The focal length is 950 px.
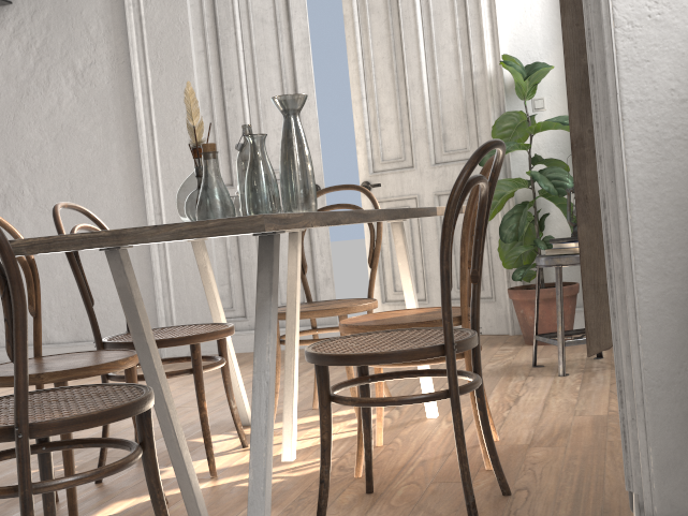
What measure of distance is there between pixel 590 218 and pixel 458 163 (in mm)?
3632

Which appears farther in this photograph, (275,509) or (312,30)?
(312,30)

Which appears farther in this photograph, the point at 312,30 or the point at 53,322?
the point at 312,30

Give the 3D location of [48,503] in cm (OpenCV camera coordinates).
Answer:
(-65, 54, 212)

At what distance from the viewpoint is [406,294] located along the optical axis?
132 inches

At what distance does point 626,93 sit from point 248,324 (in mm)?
4758

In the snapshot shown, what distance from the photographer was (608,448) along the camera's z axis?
9.35ft

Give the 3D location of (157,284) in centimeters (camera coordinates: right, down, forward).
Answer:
(-122, 18, 626)

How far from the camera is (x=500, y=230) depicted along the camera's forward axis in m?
5.12

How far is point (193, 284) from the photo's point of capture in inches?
245

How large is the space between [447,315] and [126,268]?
0.74 metres

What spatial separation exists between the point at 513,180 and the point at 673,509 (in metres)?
3.79

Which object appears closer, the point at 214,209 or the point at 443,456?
the point at 214,209

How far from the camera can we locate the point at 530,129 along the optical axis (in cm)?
515

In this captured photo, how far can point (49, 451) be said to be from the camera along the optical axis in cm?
209

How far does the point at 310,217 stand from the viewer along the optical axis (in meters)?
1.81

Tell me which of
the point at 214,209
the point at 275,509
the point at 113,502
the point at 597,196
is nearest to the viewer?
the point at 597,196

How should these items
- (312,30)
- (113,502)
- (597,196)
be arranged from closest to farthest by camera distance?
1. (597,196)
2. (113,502)
3. (312,30)

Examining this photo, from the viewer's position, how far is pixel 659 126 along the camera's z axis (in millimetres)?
1567

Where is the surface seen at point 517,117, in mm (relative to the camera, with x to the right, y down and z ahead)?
(977, -790, 5315)

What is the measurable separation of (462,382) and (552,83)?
7.01ft

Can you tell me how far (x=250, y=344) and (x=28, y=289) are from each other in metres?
3.30

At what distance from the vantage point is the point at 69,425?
5.71 feet
